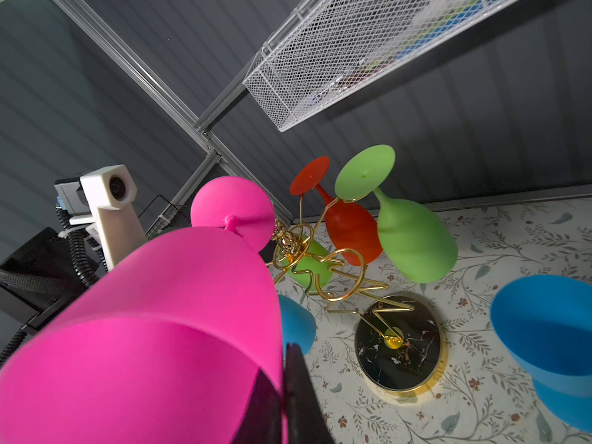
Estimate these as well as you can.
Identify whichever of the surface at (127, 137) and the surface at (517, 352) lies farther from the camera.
The surface at (127, 137).
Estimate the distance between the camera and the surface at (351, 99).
~0.505 m.
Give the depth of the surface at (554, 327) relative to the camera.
~0.267 m.
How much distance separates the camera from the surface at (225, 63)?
~0.567 m.
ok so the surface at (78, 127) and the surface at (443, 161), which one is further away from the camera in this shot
The surface at (78, 127).
